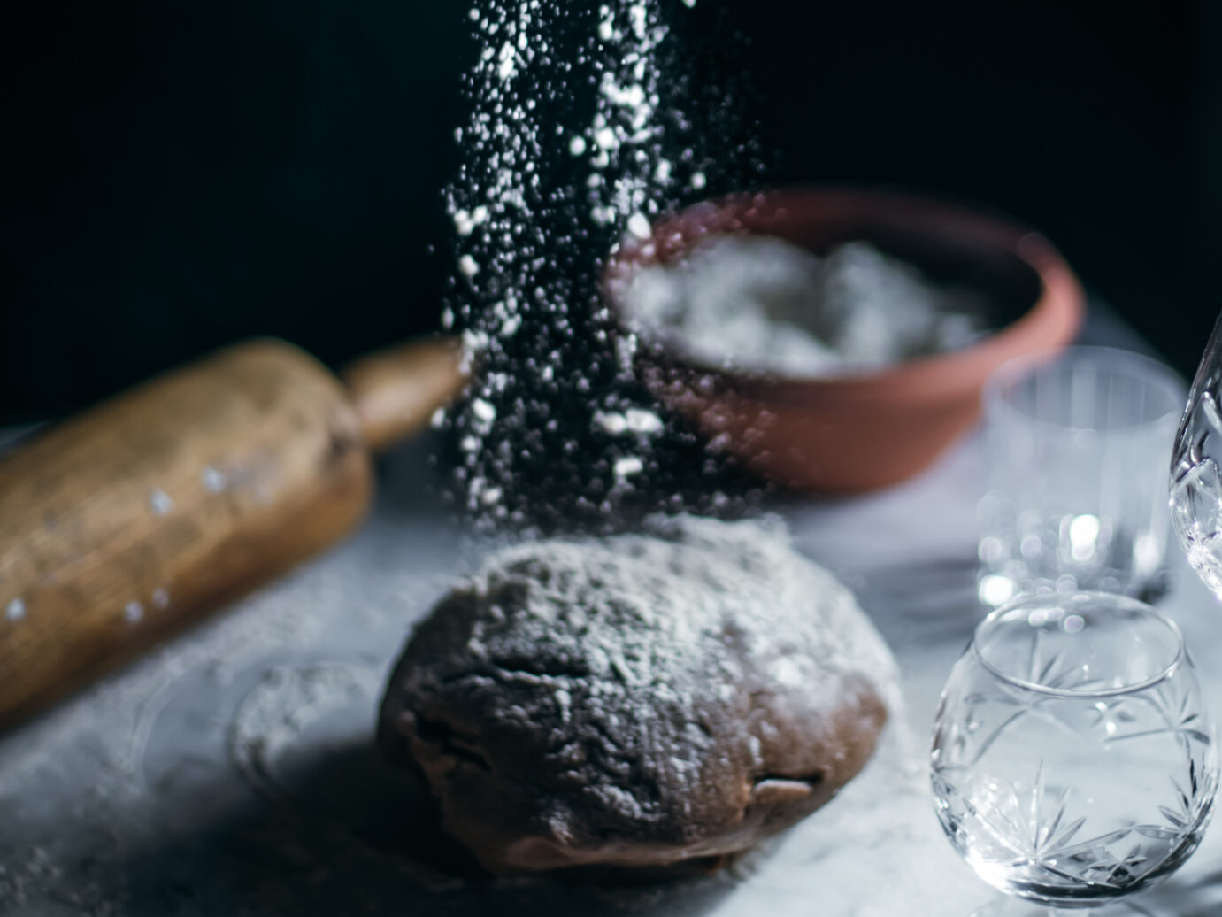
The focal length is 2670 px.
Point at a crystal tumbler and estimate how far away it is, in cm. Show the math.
Location: (1079, 475)
Edge pixels: (1051, 589), (1108, 351)
Span in the image = √((1108 - 1051)² + (589 - 351)²) = 245 px
Real span ≈ 8.7 cm
Distance from the camera = focal length · real span / span in the image = 2670 · 8.7 / 245 = 94.8 cm
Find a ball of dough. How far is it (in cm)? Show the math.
Location: (637, 696)
Edge pixels: (379, 732), (891, 659)
Span in the image = √((891 - 379)² + (732 - 659)²) = 517 px
Real span ≈ 15.4 cm
Distance from the camera = focal length · real span / span in the image = 2670 · 15.4 / 517 = 79.5 cm
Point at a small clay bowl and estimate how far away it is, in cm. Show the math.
Location: (877, 401)
Edge pixels: (646, 382), (1076, 288)
Span in the image = √((1076 - 646)² + (382 - 288)²) = 440 px
Real span ≈ 16.2 cm
Distance from the camera = focal length · real span / span in the image = 2670 · 16.2 / 440 = 98.3 cm
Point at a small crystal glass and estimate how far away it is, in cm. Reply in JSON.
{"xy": [1072, 797], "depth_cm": 75.8}
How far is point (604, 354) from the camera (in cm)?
99.9
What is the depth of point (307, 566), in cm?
96.3
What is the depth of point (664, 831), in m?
0.773
